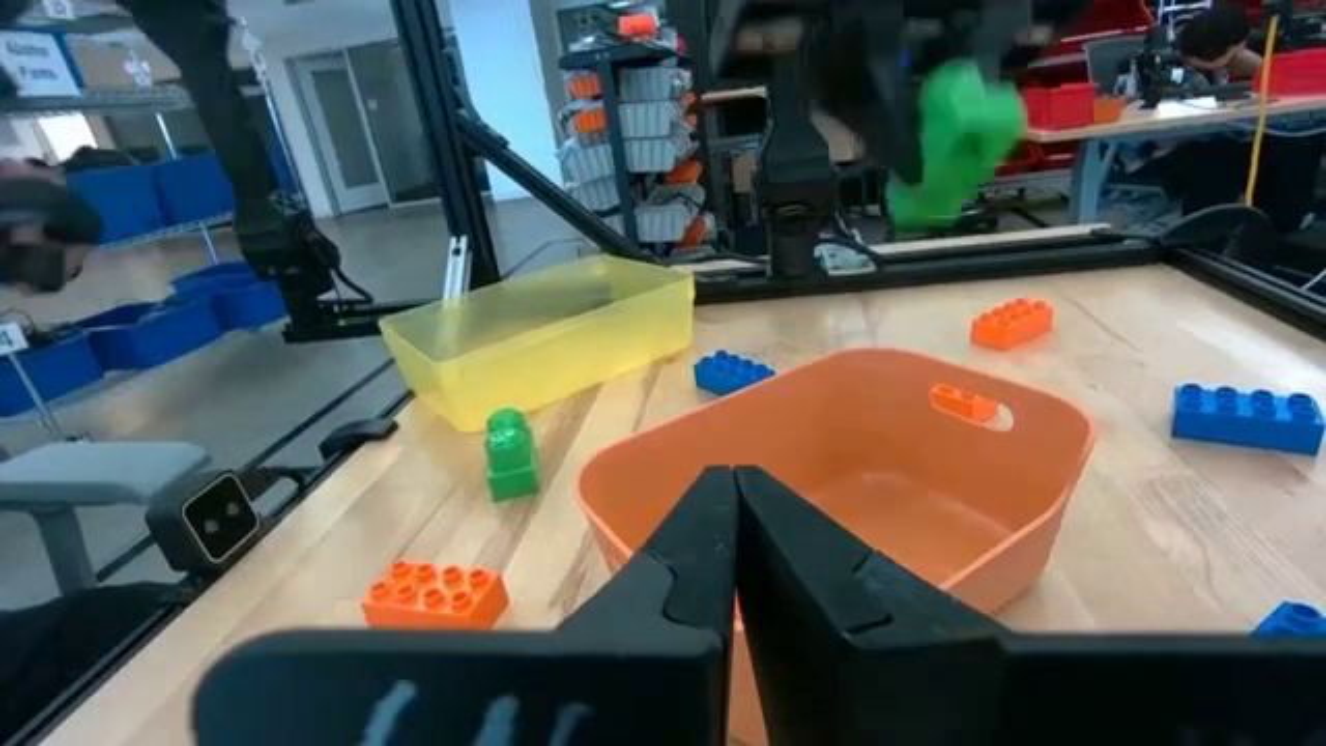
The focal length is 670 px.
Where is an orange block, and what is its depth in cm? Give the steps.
Position in the image: (425, 597)
Edge pixels: (368, 593), (506, 598)
Apparent size = sqrt((506 - 368)^2 + (598 - 593)^2) = 138 px
Actual size: about 6.8 cm
Distance from the camera = focal length * actual size / apparent size = 670 * 6.8 / 138 = 33.0 cm
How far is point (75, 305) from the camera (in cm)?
272.0
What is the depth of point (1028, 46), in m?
0.310
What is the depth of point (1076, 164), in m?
2.423
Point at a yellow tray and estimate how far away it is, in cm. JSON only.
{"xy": [512, 345], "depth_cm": 52.4}
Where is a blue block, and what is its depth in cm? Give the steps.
Position in the image: (726, 371)
Edge pixels: (696, 384), (751, 361)
Apparent size = sqrt((751 - 696)^2 + (384 - 361)^2) = 60 px
Actual size: about 4.9 cm
Distance from the camera = focal length * actual size / apparent size = 670 * 4.9 / 60 = 54.7 cm
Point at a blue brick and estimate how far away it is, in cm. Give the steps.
Position in the image: (1258, 421)
Edge pixels: (1245, 445), (1251, 393)
Apparent size = sqrt((1251 - 1245)^2 + (445 - 393)^2) = 52 px
Actual size: about 3.0 cm
Distance from the camera = focal length * actual size / apparent size = 670 * 3.0 / 52 = 38.7 cm
